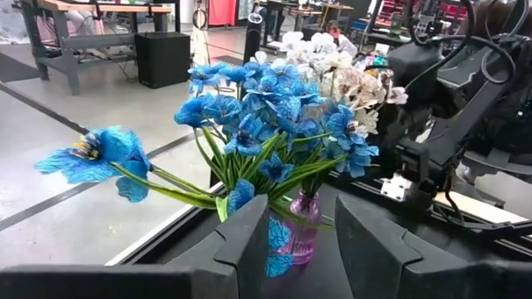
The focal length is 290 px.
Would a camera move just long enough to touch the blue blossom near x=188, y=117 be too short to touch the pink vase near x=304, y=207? Yes.
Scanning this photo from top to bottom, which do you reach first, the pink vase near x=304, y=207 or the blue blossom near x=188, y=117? The blue blossom.
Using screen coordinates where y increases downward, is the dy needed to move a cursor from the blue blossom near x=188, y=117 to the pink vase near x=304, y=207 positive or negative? Positive.
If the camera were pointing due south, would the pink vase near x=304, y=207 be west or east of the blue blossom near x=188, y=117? West.
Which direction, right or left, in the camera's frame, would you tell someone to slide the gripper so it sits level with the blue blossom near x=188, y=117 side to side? Left.
